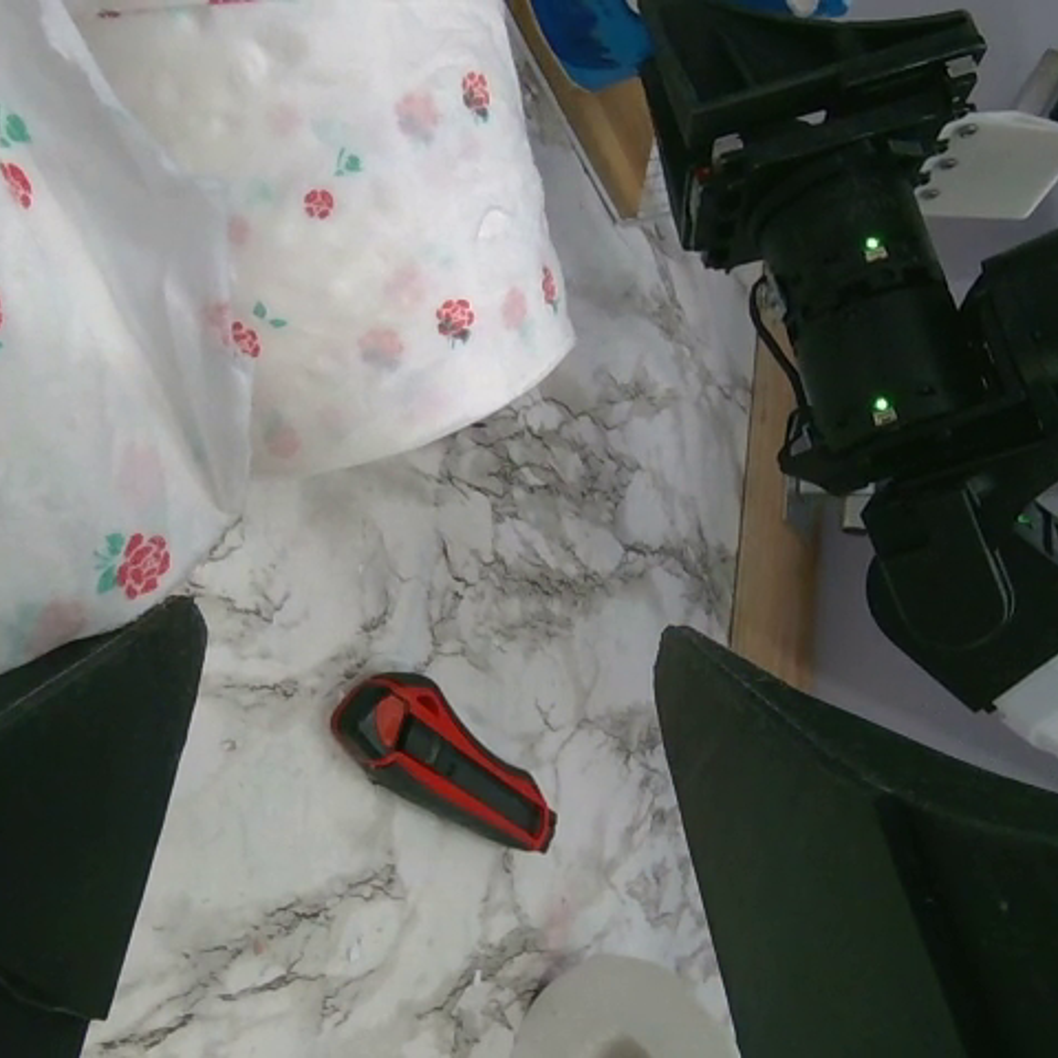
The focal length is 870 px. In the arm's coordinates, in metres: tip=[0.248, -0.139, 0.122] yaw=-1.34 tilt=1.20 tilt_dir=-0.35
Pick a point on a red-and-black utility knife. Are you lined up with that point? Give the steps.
Red-and-black utility knife: at (397, 726)
Going straight down, the gripper lands at: (42, 619)
Error right in the image ≈ 0.122 m
Error up in the image ≈ -0.044 m
Image right, in the arm's axes = (cos(yaw), sin(yaw)) = (cos(-1.34), sin(-1.34)) = (0.229, -0.973)
Image up, in the arm's axes = (-sin(yaw), cos(yaw)) = (0.973, 0.229)
Move = error right · image right + error up · image up = 0.122 · (0.229, -0.973) + (-0.044) · (0.973, 0.229) = (-0.015, -0.129) m
New position = tip + move = (0.248, -0.139) + (-0.015, -0.129) = (0.233, -0.268) m
Length of the move = √((-0.015)² + (-0.129)²) = 0.130 m
Lined up (within 0.02 m)? 0.130 ≥ 0.02, so no
